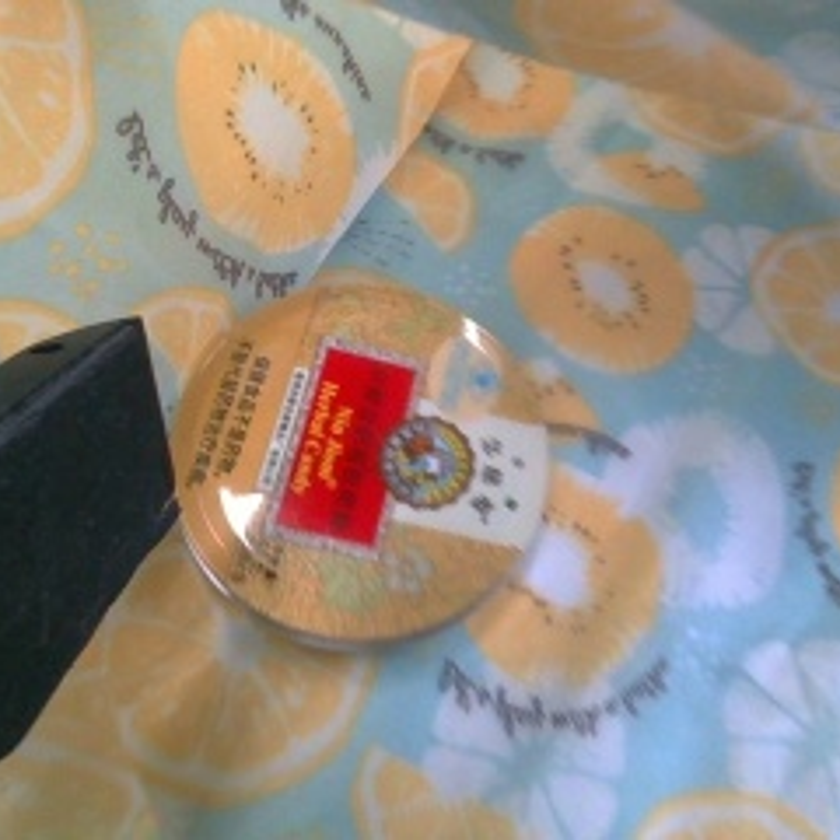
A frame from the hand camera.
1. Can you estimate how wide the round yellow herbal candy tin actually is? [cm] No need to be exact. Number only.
7
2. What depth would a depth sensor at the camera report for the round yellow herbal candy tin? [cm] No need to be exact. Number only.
14
